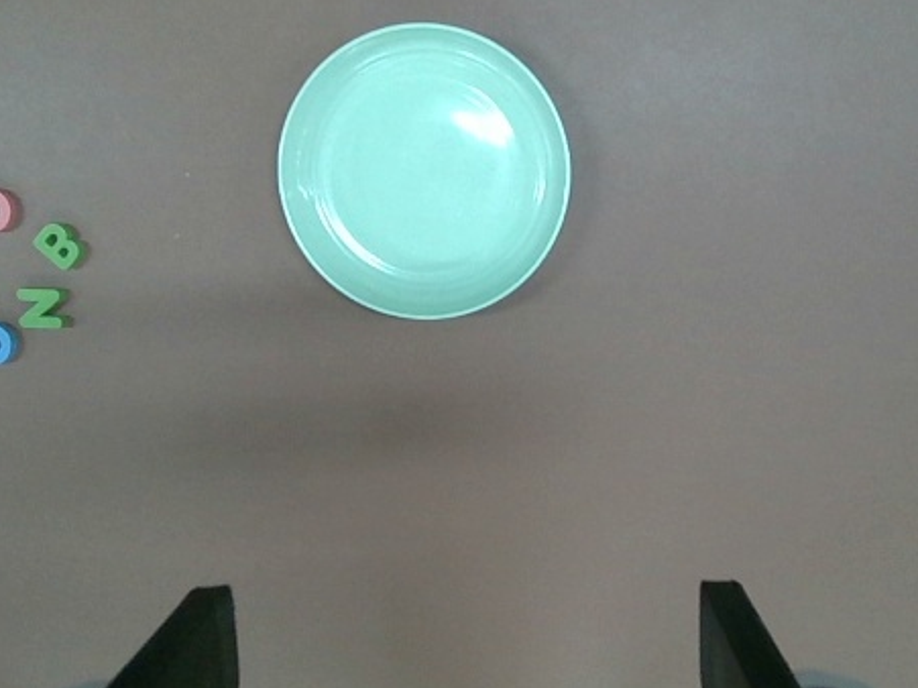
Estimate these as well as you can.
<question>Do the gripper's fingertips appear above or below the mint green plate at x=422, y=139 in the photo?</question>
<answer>below</answer>
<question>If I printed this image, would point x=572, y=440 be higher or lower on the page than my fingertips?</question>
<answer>higher</answer>
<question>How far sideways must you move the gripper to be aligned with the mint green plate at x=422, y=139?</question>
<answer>left 0.053 metres</answer>
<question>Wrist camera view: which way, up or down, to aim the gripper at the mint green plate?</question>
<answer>up</answer>
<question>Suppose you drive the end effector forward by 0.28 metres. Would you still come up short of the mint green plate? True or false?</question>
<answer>true</answer>
